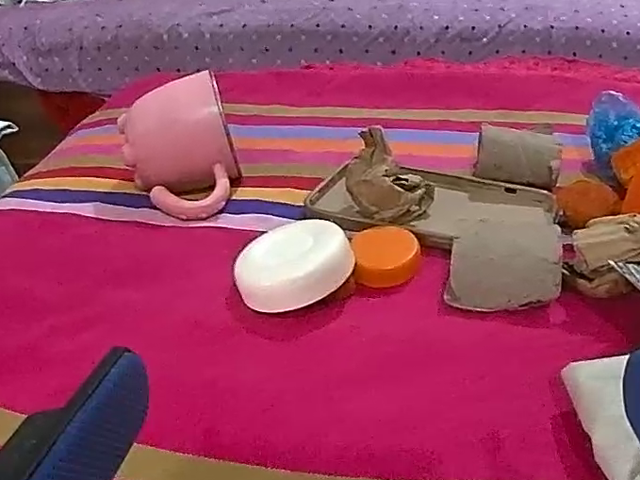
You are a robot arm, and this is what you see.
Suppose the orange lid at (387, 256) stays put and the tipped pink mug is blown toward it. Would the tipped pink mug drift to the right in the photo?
Yes.
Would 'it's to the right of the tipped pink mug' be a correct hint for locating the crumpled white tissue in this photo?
Yes.
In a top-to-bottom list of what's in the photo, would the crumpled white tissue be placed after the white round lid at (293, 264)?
Yes.
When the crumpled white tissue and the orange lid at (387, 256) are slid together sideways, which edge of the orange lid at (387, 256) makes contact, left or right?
Right.
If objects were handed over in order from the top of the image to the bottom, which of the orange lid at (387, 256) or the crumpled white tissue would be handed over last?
The crumpled white tissue.
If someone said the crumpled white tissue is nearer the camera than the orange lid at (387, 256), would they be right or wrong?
Right.
